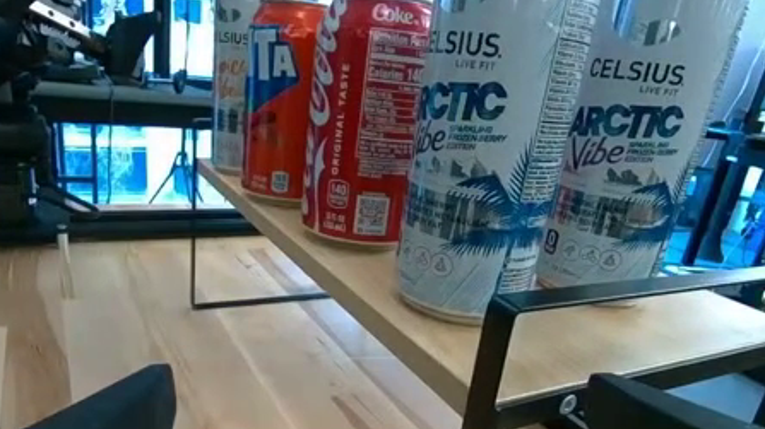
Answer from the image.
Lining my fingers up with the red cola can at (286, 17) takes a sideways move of 4.3 centimetres to the left.
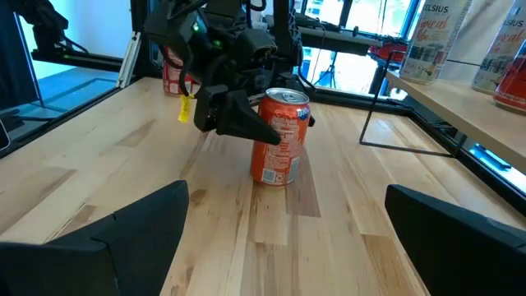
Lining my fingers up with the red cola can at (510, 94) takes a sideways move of 29.1 centimetres to the right.
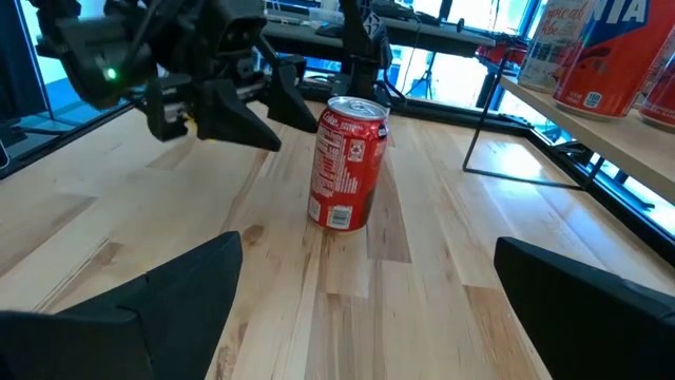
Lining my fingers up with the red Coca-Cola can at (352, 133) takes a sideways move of 0.4 centimetres to the left.
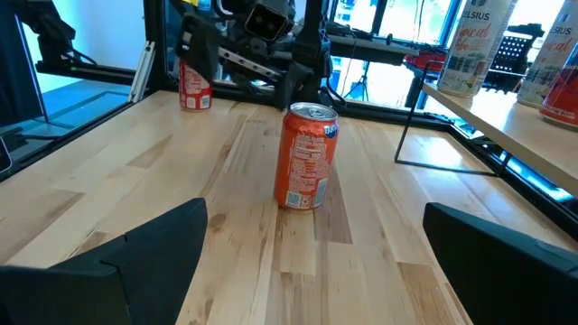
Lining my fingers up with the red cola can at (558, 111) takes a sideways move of 29.0 centimetres to the right.
